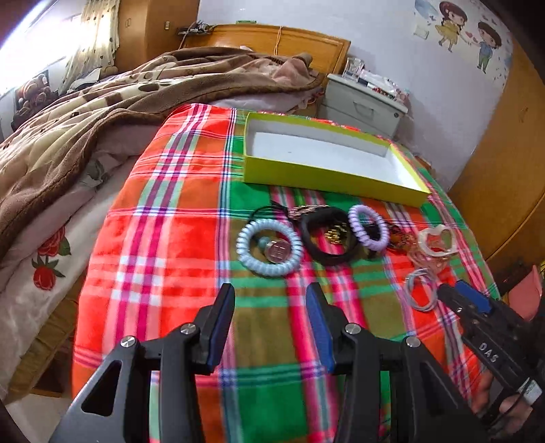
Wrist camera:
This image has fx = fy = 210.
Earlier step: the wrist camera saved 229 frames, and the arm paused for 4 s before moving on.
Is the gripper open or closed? It is open.
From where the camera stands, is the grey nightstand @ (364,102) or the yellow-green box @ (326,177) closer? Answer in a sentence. The nearer to the camera, of the grey nightstand @ (364,102) and the yellow-green box @ (326,177), is the yellow-green box.
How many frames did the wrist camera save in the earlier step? 229 frames
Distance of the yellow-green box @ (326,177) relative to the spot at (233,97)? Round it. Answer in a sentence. In the real scene, the spot at (233,97) and the yellow-green box @ (326,177) are separated by 45 cm, point to point.
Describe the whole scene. A bright plaid cloth in red, green and orange covers a surface in a bedroom, with an empty white box with a yellow-green rim at its far end. In front of the box lies a loose group of hair ties and bracelet-like bands in black, white, pale blue, purple and brown. A bed with a brown blanket is on the left, a grey nightstand is behind, and black gripper parts reach in from the bottom.
